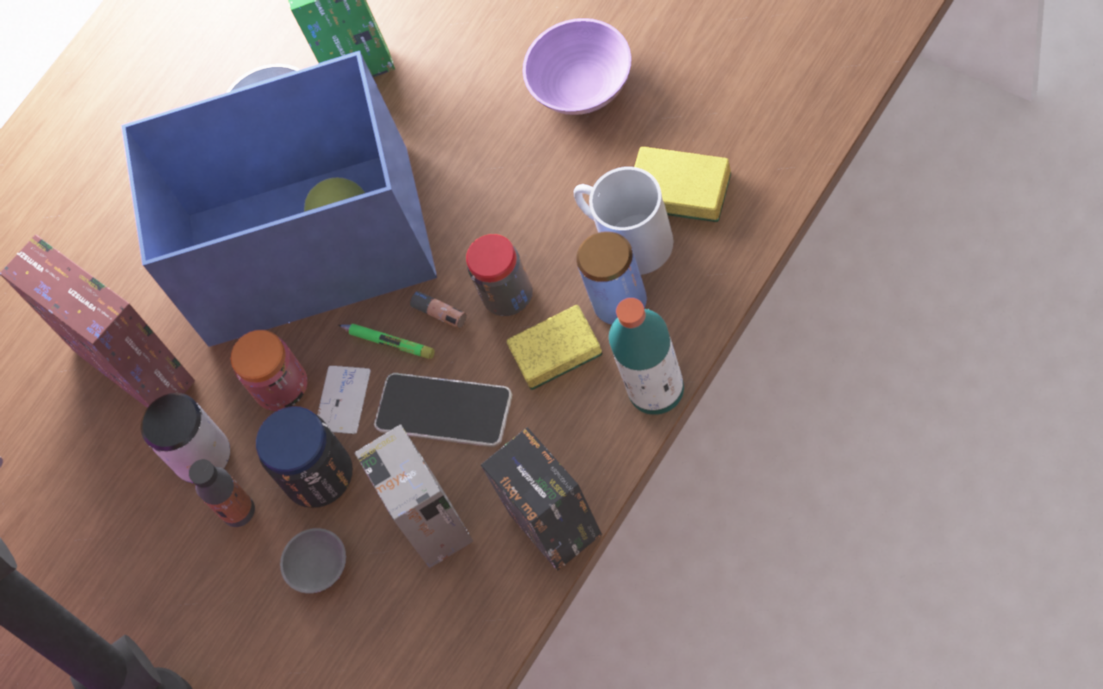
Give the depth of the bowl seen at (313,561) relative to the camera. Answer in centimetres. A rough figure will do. Roughly 221 cm.
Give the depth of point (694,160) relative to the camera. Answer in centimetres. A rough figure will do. Roughly 231 cm.
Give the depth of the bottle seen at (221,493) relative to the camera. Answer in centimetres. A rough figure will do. Roughly 217 cm.
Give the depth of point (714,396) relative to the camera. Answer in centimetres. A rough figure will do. Roughly 287 cm.
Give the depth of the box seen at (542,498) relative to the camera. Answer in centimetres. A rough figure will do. Roughly 202 cm.
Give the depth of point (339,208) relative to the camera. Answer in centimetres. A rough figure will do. Roughly 216 cm.
